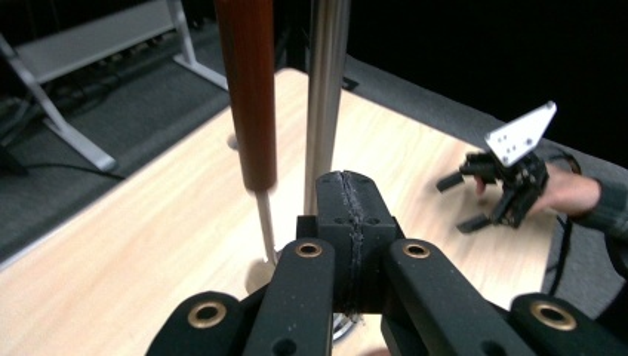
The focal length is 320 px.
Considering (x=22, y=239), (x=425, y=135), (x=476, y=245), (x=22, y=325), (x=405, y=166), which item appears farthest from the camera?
(x=22, y=239)

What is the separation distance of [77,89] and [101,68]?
207 mm

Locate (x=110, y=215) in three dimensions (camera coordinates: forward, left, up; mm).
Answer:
(477, 305, -56)

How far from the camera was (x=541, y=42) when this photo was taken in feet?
3.64

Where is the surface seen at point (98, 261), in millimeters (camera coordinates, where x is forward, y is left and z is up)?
(431, 291, -113)

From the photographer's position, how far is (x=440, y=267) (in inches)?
2.59

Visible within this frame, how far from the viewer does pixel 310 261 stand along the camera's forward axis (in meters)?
0.07

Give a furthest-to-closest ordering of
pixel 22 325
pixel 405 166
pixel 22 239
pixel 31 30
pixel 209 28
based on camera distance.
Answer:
pixel 209 28, pixel 31 30, pixel 22 239, pixel 405 166, pixel 22 325

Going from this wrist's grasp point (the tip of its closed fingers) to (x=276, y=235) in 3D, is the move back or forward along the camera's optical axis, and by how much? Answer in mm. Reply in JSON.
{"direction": "forward", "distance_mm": 356}

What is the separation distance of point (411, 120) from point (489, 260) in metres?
0.30

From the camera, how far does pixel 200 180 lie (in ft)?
1.74

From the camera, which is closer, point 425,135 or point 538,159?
point 538,159

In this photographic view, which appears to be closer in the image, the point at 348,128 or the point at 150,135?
the point at 348,128

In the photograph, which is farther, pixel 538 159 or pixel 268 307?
pixel 538 159

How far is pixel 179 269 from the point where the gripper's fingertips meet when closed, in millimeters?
387

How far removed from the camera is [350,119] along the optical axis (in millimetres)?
644

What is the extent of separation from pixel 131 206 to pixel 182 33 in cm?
155.3

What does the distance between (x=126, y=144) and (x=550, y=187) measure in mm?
1619

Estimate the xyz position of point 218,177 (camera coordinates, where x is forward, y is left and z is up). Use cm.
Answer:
(53.4, 15.9, 0.2)

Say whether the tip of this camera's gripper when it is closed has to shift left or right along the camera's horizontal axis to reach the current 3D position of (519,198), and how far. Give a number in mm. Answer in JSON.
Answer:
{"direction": "right", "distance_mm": 255}

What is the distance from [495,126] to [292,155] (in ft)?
4.38

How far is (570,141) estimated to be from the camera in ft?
4.16

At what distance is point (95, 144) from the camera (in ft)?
4.91

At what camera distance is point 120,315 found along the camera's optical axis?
0.39 m

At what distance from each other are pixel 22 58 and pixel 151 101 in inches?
20.69

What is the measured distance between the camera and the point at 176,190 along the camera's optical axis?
0.51 metres

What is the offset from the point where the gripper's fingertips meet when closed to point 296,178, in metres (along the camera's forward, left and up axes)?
(0.427, 0.039, 0.007)
